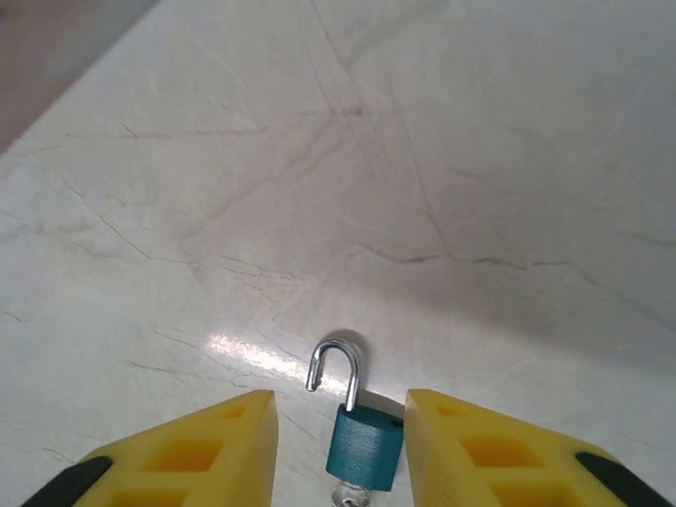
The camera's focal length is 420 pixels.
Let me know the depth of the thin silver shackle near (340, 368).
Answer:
around 153 mm
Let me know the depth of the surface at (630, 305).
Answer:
around 122 mm
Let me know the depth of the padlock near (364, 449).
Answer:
around 142 mm
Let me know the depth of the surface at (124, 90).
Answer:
around 171 mm
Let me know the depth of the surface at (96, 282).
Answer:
around 186 mm
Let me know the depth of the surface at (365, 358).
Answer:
around 150 mm
